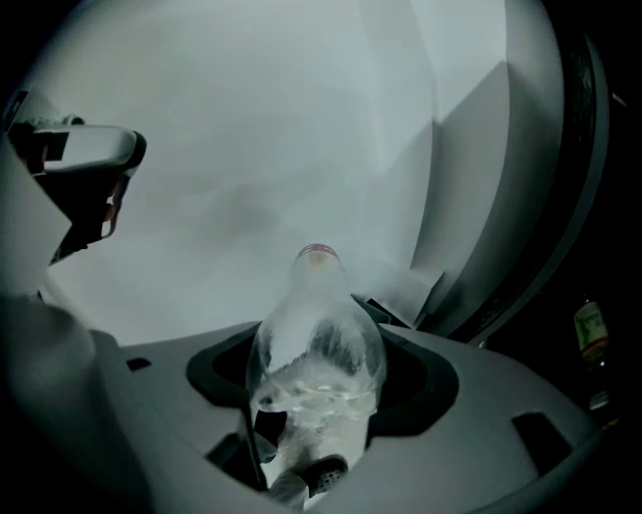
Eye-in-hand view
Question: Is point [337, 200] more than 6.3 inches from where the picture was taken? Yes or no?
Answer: yes

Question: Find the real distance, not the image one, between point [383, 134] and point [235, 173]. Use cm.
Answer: Roughly 39.0 centimeters in a straight line.

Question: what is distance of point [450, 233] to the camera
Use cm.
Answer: 38.5 centimeters or so.

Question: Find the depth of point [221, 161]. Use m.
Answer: Roughly 0.200 meters.

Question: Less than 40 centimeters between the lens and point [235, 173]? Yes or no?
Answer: yes

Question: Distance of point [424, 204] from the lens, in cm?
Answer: Looks like 35.6 centimeters.

